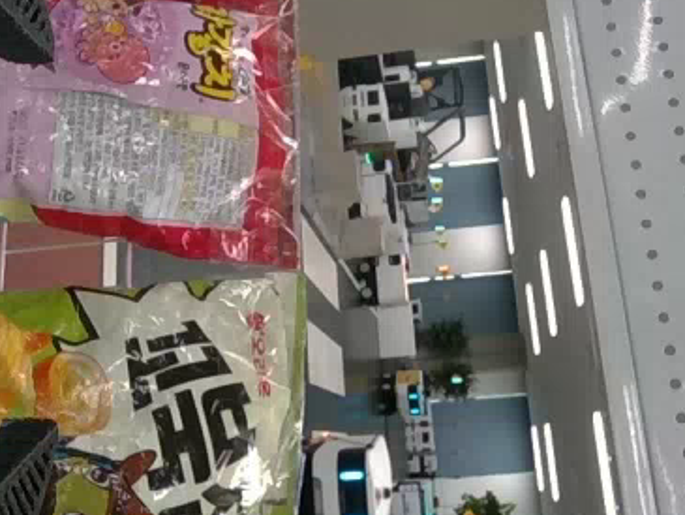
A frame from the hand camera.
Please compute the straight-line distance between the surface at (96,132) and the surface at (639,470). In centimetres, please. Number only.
28.9
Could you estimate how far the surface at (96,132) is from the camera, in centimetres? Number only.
34.4
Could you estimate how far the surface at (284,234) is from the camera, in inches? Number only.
15.6
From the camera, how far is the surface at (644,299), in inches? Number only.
13.6
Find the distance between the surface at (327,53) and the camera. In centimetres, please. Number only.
251.6
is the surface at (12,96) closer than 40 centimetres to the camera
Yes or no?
Yes
